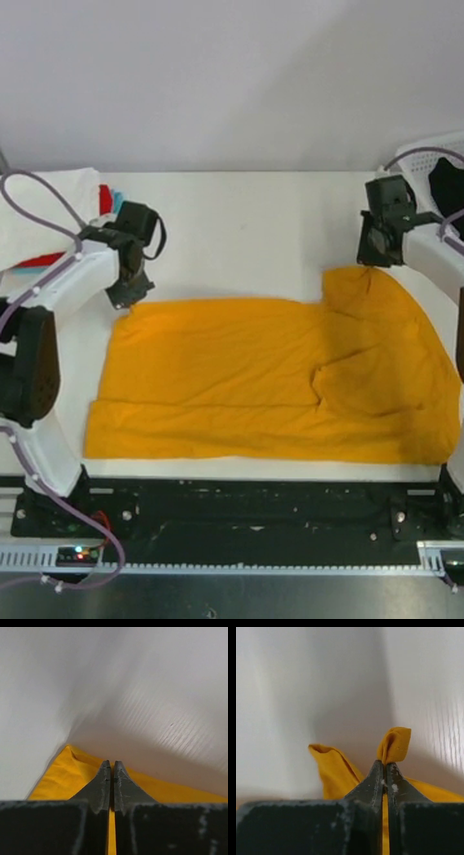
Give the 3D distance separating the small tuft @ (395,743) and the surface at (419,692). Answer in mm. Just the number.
73
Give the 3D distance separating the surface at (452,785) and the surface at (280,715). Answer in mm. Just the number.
194
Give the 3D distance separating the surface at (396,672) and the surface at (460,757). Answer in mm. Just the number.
105
